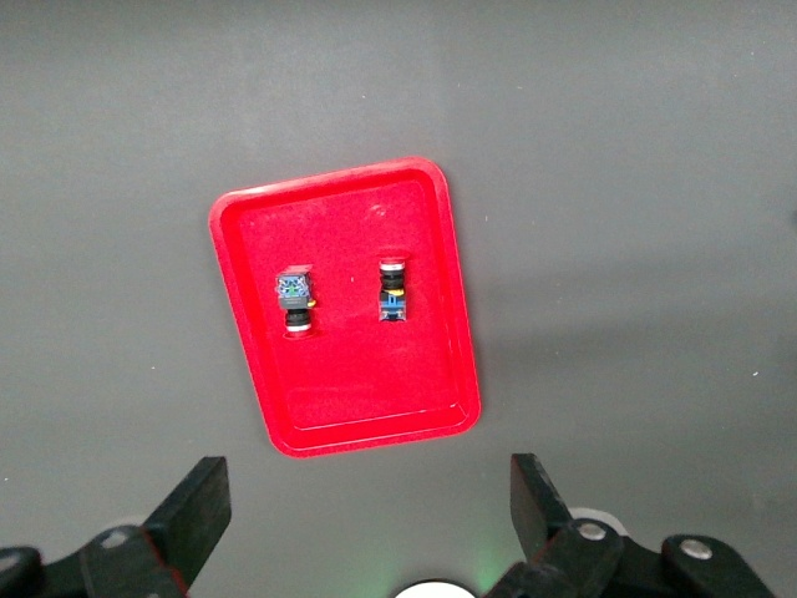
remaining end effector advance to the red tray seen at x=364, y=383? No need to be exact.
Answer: 438mm.
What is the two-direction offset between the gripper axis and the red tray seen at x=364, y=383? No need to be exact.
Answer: Left by 38mm, then down by 75mm.
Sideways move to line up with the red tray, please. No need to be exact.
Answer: Left by 38mm.
